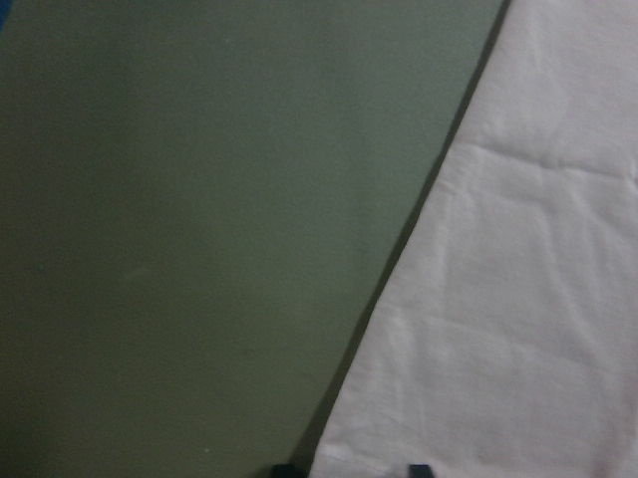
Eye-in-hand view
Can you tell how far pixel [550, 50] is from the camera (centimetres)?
Maybe 16.4 centimetres.
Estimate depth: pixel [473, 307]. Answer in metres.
Maybe 0.161 metres.
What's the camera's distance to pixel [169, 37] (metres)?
About 0.147 metres.
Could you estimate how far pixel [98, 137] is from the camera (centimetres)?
That's 14.4 centimetres.
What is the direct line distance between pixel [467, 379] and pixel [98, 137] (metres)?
Roughly 0.145 metres.
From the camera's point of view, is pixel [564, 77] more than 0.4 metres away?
No.
